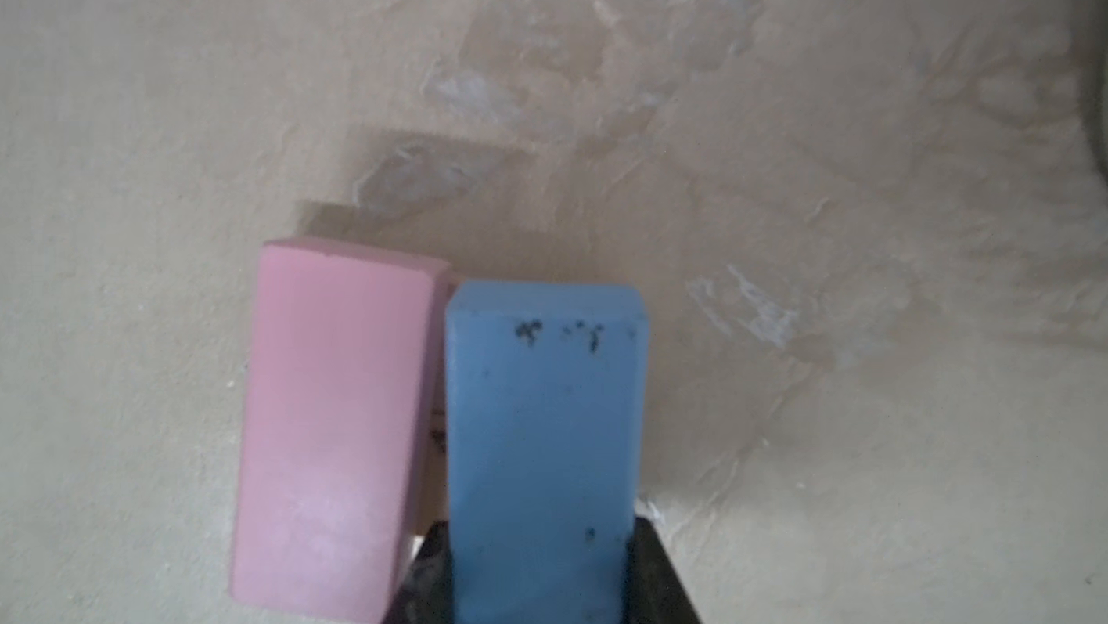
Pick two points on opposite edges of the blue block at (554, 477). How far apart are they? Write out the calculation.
Actual span: about 2.9 cm
Endpoints: (448, 473), (637, 481)
Span in the image = sqrt((637 - 448)^2 + (481 - 473)^2) = 189 px
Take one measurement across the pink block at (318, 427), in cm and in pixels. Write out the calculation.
Actual span: about 3.0 cm
Endpoints: (244, 419), (420, 440)
Span in the image = sqrt((420 - 244)^2 + (440 - 419)^2) = 177 px
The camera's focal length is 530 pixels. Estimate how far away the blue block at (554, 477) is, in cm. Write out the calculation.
Distance = focal length * actual span / span in the image = 530 * 2.9 / 189 = 8.1 cm
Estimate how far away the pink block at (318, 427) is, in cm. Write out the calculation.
Distance = focal length * actual span / span in the image = 530 * 3.0 / 177 = 9.0 cm
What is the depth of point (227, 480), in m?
0.122
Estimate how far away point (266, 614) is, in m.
0.125
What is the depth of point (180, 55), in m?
0.112
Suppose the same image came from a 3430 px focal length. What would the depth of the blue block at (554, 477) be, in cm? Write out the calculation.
Distance = focal length * actual span / span in the image = 3430 * 2.9 / 189 = 52.6 cm
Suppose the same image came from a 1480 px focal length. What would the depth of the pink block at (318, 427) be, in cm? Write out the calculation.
Distance = focal length * actual span / span in the image = 1480 * 3.0 / 177 = 25.1 cm
